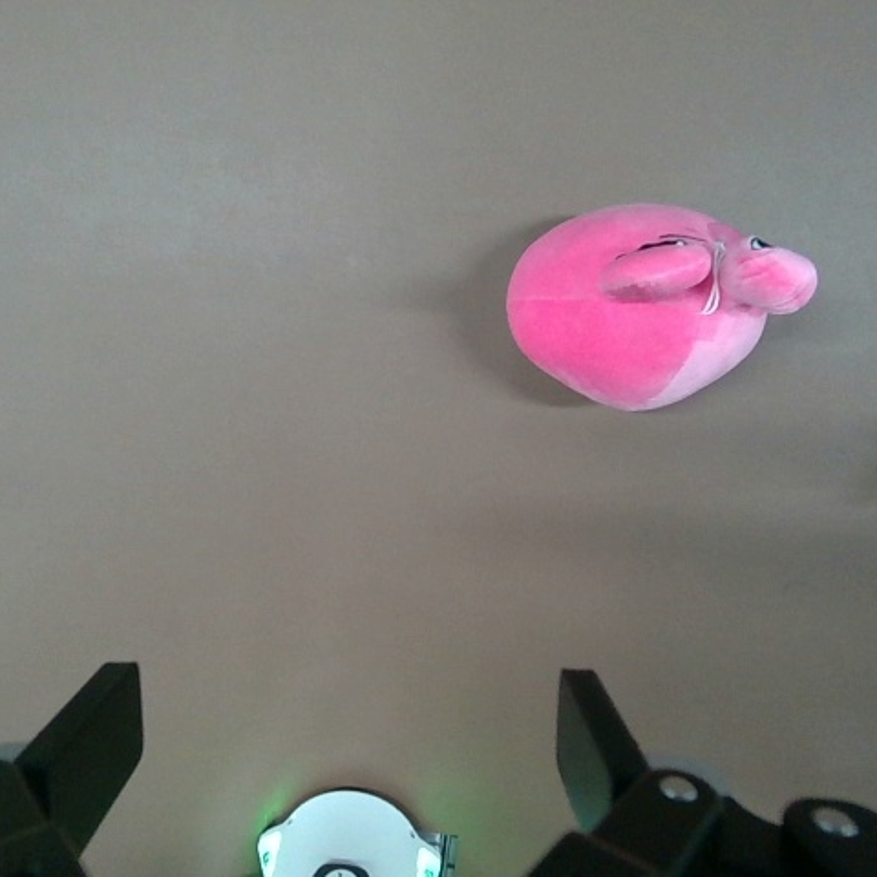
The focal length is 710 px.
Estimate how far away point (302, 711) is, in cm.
68.4
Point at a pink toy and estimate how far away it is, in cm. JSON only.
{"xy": [638, 302], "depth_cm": 45.6}
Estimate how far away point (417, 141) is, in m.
0.569
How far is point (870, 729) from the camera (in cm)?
64.4
